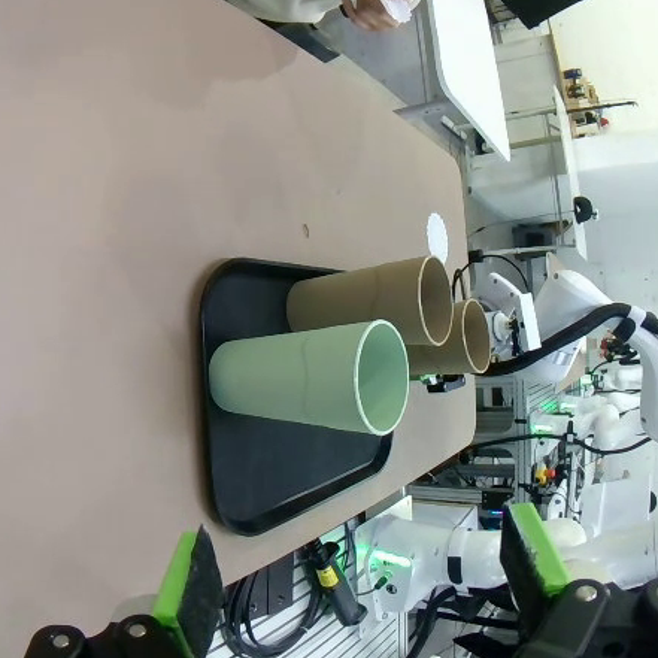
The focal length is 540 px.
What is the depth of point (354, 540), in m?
0.925
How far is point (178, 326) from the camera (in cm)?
44.2
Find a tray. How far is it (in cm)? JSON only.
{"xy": [273, 467], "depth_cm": 53.3}
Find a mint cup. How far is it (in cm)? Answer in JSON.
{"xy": [339, 378], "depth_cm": 37.7}
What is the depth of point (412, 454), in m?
0.823
